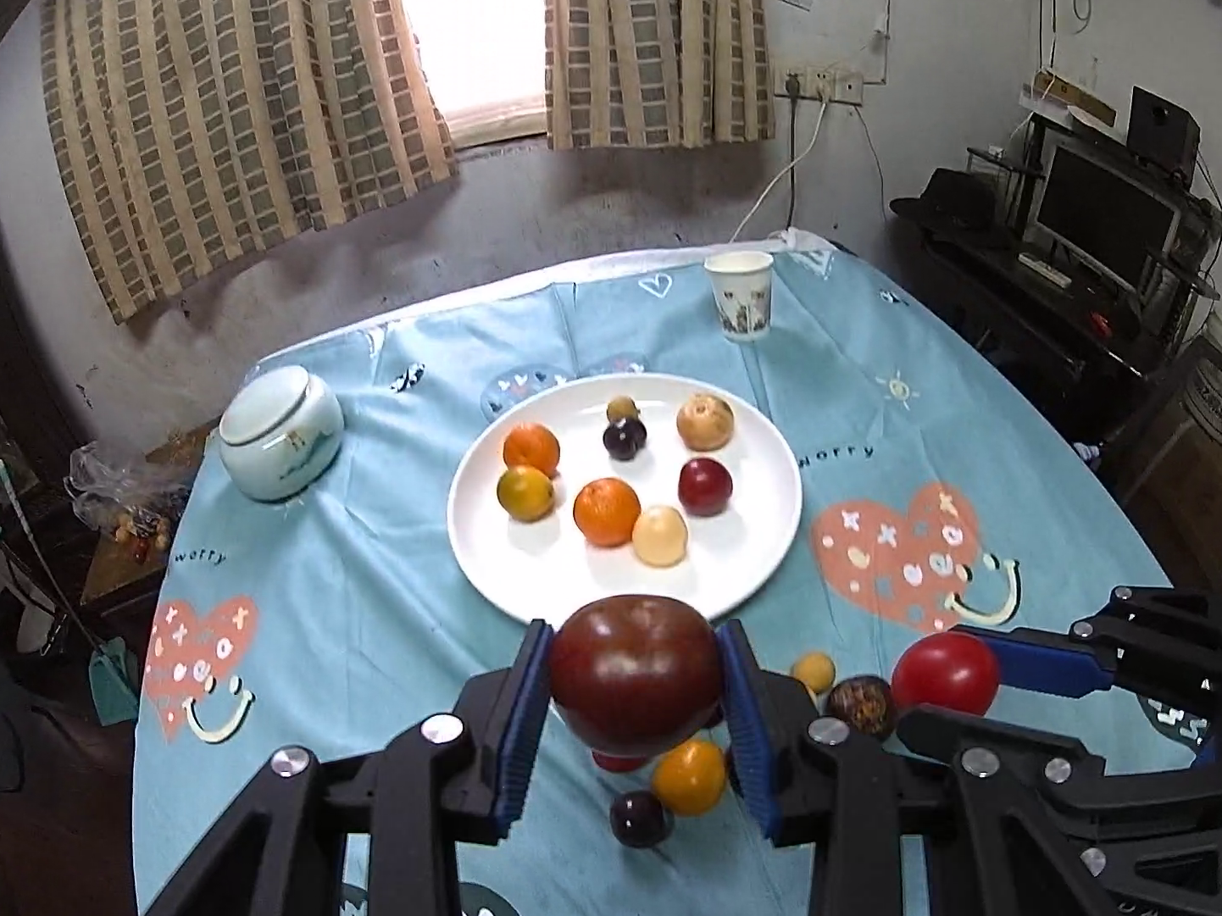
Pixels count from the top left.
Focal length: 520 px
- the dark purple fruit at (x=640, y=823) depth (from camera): 22.9 centimeters
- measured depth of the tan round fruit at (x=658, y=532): 33.1 centimeters
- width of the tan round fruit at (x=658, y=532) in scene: 3.5 centimeters
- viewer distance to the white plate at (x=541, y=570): 35.1 centimeters
